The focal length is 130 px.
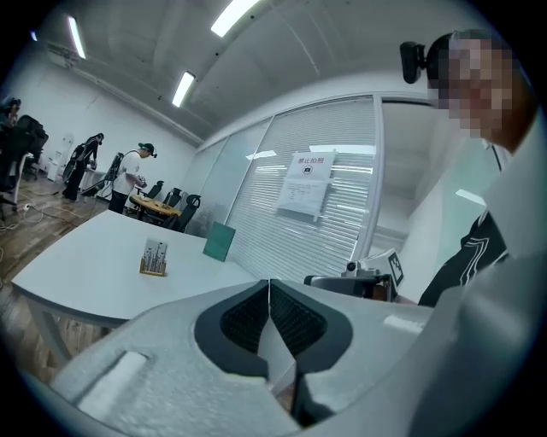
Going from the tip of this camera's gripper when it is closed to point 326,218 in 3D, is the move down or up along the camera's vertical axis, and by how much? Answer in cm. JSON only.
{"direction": "up", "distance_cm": 4.9}

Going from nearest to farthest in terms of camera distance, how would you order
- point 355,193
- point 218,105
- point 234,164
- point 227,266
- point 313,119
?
1. point 355,193
2. point 227,266
3. point 313,119
4. point 234,164
5. point 218,105

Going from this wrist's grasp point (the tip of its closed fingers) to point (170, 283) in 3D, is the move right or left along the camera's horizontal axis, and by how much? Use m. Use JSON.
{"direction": "left", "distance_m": 0.420}

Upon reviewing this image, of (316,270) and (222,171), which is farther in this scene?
(222,171)

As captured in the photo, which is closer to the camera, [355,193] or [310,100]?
[355,193]

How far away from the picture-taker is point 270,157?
46.82 inches

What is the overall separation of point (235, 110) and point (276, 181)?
3.12 metres

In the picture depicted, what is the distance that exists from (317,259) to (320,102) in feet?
4.85

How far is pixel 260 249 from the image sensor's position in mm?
932

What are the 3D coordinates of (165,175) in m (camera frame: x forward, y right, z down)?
(3.321, -3.405, -1.342)

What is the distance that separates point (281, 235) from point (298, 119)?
3.893 ft

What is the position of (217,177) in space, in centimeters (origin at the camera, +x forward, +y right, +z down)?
(181.2, -82.3, -59.4)

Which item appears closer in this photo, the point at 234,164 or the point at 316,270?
the point at 316,270

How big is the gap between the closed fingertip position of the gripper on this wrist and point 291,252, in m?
0.70

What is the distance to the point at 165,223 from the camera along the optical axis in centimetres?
131.5

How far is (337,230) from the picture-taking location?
2.197 feet

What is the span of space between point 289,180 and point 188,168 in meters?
4.29

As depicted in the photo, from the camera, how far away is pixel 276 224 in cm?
91.7

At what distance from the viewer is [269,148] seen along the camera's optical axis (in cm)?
124.7

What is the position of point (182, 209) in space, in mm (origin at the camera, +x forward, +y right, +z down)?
(2622, -2064, -181)

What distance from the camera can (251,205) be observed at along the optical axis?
3.729 feet

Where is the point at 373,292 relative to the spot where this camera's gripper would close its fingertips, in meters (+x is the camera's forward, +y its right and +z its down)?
(0.041, 0.147, 0.062)

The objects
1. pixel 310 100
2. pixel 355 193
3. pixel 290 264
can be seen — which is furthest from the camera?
pixel 310 100

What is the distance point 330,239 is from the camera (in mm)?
677

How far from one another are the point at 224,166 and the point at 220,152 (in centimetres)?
56.1

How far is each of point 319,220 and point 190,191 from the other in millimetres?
2904

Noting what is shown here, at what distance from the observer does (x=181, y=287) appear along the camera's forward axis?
427 mm
